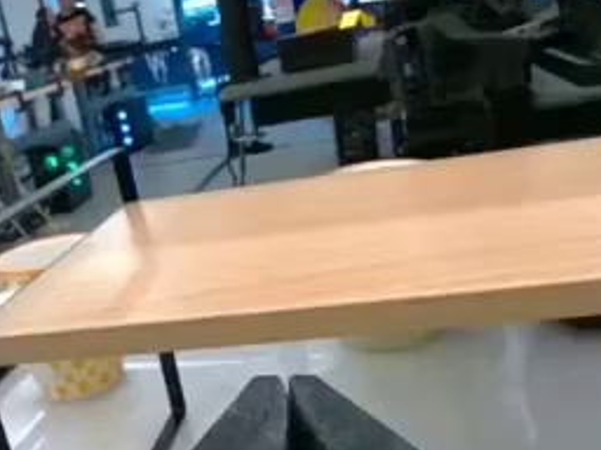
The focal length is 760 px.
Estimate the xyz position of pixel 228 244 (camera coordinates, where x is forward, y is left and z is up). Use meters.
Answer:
(0.351, 0.034, -0.010)

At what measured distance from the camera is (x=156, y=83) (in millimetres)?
5133

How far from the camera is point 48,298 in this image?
318mm

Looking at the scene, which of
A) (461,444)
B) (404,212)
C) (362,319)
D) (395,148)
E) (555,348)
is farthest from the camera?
(395,148)

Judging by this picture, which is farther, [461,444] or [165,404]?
[165,404]

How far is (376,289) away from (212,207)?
0.176 meters

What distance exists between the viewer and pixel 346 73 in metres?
1.139

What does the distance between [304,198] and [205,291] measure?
0.408ft

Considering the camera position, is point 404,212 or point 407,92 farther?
point 407,92

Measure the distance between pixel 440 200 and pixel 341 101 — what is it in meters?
0.796

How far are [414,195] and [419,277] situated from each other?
107 millimetres

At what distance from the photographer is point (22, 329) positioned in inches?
11.27

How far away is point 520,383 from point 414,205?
173mm

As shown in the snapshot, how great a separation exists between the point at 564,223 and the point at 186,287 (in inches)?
5.86

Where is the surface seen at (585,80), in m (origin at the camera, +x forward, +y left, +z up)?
(1.093, -0.384, 0.194)

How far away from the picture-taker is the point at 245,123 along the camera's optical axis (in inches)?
49.11

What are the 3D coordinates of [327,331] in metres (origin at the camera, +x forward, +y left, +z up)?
(0.266, -0.009, -0.038)

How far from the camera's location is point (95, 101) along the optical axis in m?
5.220

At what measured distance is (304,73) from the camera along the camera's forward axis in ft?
3.859

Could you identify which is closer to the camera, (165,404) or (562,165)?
(562,165)

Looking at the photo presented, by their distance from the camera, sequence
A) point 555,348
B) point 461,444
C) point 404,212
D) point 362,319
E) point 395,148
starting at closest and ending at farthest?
point 362,319, point 404,212, point 461,444, point 555,348, point 395,148

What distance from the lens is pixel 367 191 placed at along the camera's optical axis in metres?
0.400

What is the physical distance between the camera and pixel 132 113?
523.5cm
